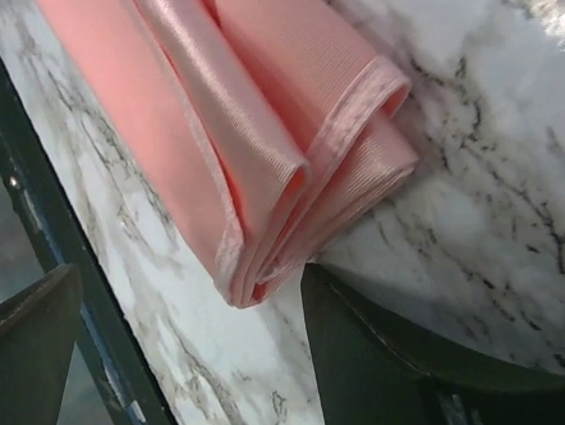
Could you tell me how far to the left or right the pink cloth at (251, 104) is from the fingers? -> right: 15mm
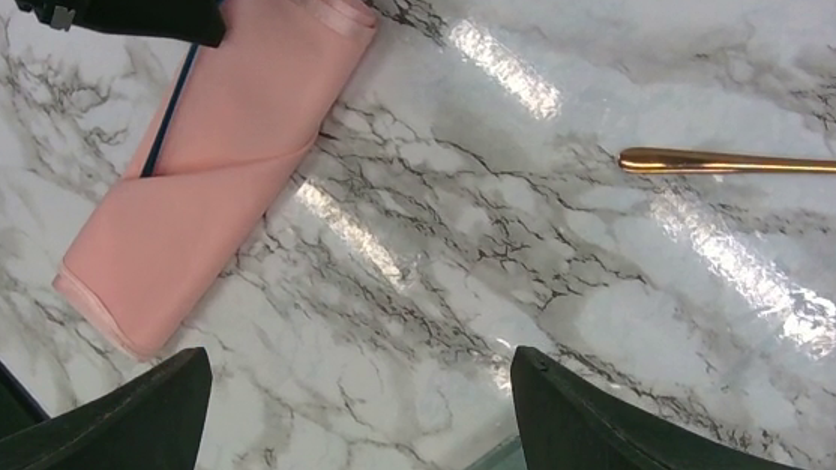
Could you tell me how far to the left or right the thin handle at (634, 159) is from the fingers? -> right: 124mm
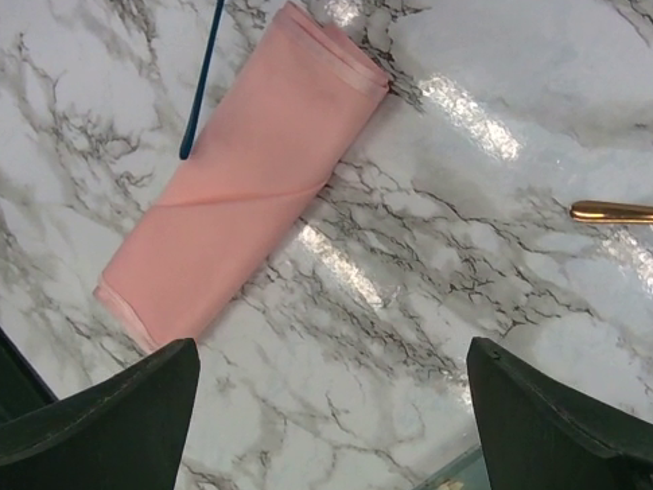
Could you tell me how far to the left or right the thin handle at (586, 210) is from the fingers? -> right: 134mm
